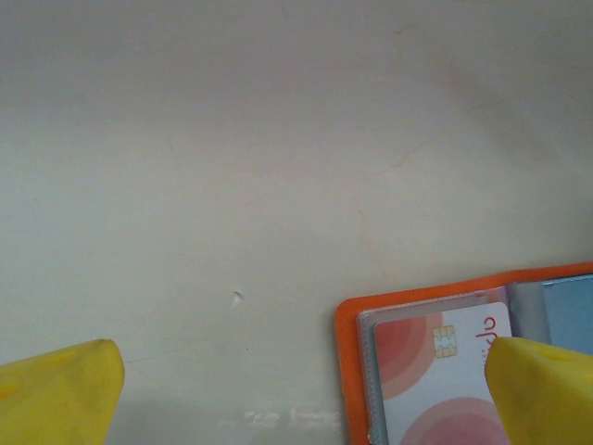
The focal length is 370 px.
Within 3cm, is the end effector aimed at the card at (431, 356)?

no

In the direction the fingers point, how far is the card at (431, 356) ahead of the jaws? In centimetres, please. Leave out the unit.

4

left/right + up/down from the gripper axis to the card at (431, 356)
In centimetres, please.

5 right, 4 down

